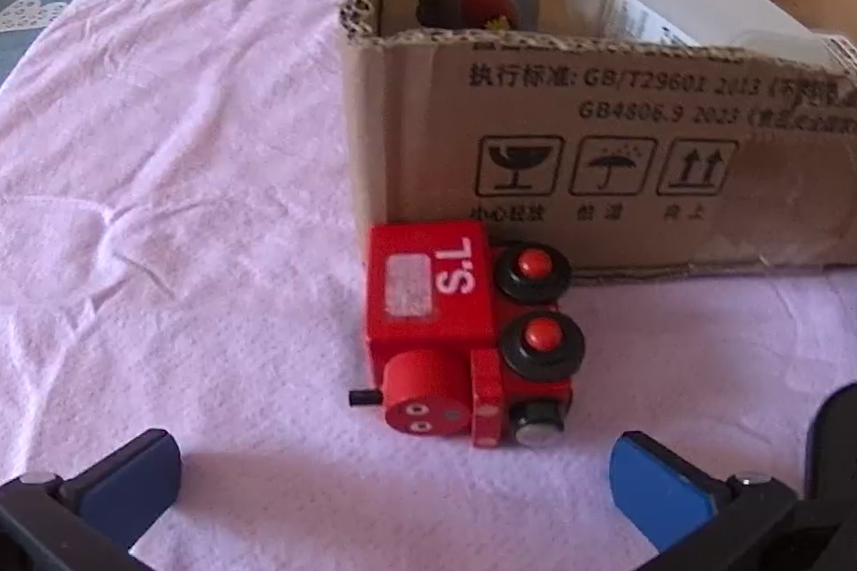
the red toy train z-depth	143 mm
the pink cloth distance from lens	195 mm
object width the red toy train	49 mm
real distance the cardboard box @ [744, 160] to the red toy train @ [469, 343]	88 mm
